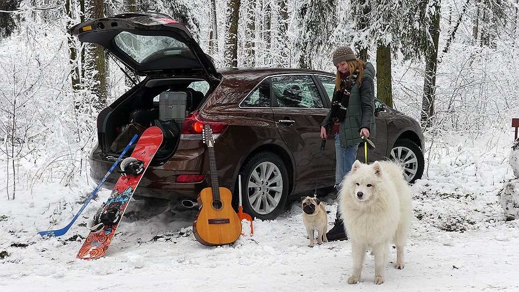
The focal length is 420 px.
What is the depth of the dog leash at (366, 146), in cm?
447.7
